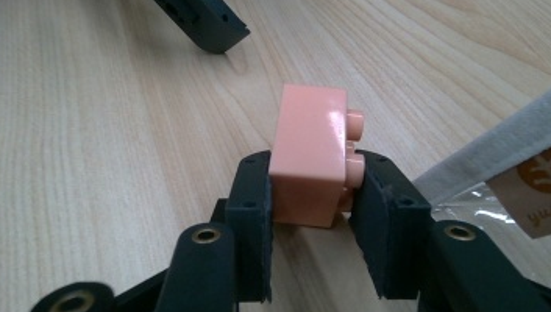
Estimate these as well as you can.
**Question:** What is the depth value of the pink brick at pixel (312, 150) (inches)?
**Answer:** approximately 3.3 in

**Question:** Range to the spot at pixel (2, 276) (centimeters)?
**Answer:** approximately 10.3 cm

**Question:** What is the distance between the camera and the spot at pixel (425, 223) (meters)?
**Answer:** approximately 0.068 m

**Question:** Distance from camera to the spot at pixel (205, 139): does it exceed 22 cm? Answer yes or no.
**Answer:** no

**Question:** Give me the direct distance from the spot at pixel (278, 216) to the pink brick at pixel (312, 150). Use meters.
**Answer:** approximately 0.024 m

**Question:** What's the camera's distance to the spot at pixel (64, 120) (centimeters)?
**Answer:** approximately 13.5 cm

